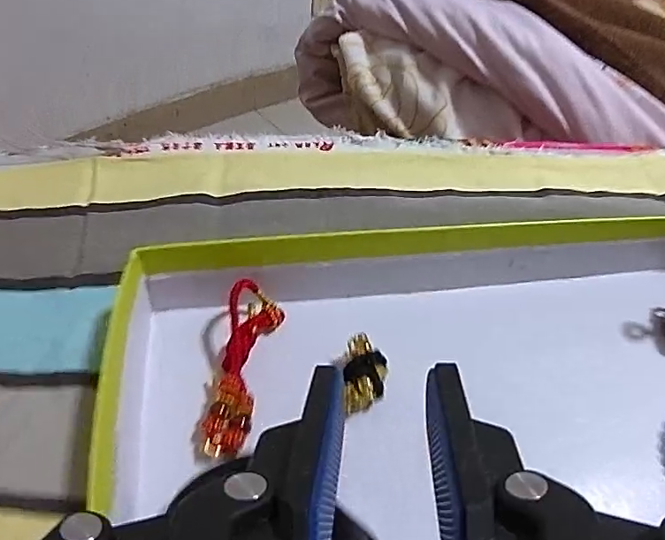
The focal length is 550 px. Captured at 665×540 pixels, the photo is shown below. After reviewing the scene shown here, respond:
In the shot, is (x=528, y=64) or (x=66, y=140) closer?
(x=528, y=64)

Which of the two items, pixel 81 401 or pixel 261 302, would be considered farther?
pixel 261 302

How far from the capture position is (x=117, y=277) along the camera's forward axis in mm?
229

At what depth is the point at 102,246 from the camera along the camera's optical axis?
0.795ft

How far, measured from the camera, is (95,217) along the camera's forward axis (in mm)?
256

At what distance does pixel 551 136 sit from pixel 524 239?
0.289m

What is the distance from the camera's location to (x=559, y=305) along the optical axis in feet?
0.743

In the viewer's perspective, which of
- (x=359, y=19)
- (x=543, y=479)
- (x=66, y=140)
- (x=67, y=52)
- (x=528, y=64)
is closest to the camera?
(x=543, y=479)

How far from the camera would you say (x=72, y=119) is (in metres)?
1.054

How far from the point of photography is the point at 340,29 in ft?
1.871

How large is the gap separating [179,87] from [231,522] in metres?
1.234

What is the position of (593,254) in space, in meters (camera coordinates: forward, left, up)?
(0.233, -0.121, 0.006)

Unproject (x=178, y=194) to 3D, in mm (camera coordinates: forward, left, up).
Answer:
(269, 79, 37)

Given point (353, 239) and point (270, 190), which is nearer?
point (353, 239)

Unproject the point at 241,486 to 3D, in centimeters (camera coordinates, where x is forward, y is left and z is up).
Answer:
(8.0, 1.5, -3.4)

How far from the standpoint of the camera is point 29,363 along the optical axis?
195mm

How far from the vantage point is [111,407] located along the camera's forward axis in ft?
0.516

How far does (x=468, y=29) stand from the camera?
48.4cm

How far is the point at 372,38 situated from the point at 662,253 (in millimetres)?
411

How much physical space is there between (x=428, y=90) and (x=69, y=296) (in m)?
0.408

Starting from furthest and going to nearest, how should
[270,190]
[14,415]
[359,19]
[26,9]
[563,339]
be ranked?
[26,9] → [359,19] → [270,190] → [563,339] → [14,415]

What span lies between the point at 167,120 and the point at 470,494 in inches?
48.88

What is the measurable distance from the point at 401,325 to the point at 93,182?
0.596 ft
